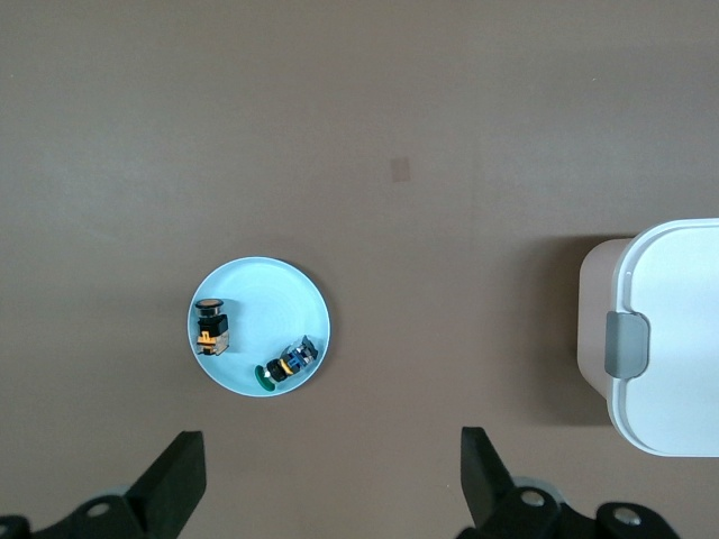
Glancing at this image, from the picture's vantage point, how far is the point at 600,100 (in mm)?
536

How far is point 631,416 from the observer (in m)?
0.419

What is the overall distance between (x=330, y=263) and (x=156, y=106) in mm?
298

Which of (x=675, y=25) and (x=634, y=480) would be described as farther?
(x=634, y=480)

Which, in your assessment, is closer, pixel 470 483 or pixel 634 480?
pixel 470 483

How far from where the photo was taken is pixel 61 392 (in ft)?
1.954

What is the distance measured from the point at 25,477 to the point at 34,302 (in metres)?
0.253

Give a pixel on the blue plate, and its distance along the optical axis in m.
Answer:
(240, 288), 0.571 m

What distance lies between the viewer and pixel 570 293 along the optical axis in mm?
564

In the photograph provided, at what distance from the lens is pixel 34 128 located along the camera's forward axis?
1.829ft

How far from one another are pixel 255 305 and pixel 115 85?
0.332 metres

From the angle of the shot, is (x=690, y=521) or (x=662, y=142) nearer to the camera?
(x=662, y=142)

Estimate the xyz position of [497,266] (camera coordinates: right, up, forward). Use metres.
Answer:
(0.173, 0.010, 0.562)

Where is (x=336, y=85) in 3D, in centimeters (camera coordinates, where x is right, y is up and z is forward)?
(-3.3, 23.5, 54.2)

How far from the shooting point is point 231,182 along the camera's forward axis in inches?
21.98

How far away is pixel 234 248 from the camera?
22.37 inches

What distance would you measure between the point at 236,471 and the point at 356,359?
233mm

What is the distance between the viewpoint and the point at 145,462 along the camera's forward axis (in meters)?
0.604
